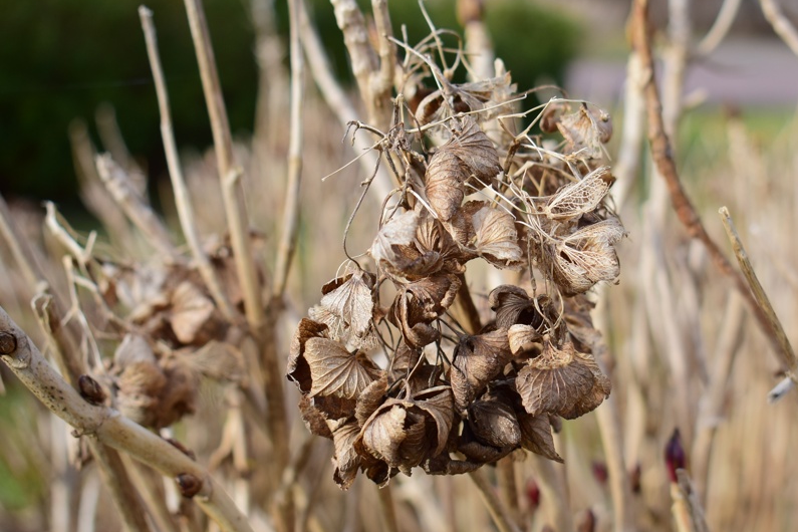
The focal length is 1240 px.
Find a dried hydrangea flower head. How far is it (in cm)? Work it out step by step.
Pixel: (424, 307)
Endpoints: (383, 483), (553, 100)
Size in pixels = √((553 - 383)² + (483 - 100)²) = 419 px
Physical size ≈ 11.0 cm
Depth = focal length · physical size / size in pixels = 1240 · 11.0 / 419 = 32.6 cm
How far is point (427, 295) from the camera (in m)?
0.316
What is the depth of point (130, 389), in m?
0.403
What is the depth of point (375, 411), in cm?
31.9
